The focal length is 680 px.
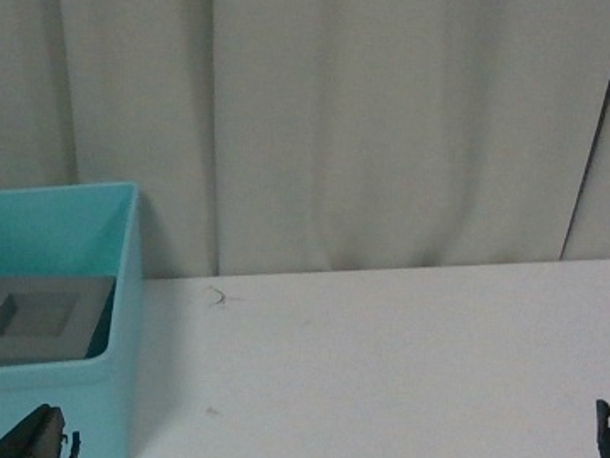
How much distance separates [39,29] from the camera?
48.9 centimetres

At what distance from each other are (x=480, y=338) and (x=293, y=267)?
17.7cm

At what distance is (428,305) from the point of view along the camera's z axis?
1.904ft

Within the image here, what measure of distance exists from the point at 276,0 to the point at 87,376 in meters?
0.286

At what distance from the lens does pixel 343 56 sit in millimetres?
521

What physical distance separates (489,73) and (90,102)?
309 mm

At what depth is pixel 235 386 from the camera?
1.595 ft

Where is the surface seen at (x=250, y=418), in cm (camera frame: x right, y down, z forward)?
(-3.8, 13.1, 45.8)

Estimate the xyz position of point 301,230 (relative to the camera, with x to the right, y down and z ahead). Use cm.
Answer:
(-0.4, 0.2, 59.6)

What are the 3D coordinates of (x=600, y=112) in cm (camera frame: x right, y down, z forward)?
(23.4, -9.2, 55.6)

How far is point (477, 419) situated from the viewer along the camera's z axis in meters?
0.464

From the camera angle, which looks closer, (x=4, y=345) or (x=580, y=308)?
(x=4, y=345)

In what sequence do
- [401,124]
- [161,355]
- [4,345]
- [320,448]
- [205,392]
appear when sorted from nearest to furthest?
[4,345] < [320,448] < [205,392] < [161,355] < [401,124]

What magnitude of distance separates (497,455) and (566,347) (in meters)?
0.137

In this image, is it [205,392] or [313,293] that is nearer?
[205,392]

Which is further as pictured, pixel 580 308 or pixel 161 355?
pixel 580 308

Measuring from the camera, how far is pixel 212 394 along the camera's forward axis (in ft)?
1.563

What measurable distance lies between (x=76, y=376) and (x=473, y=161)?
376 millimetres

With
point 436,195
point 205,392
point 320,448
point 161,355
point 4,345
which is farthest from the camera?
point 436,195

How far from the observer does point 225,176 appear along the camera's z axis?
1.830 feet

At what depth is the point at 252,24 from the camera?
484 mm

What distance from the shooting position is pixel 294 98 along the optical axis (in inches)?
20.45

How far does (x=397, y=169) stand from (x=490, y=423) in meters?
0.224
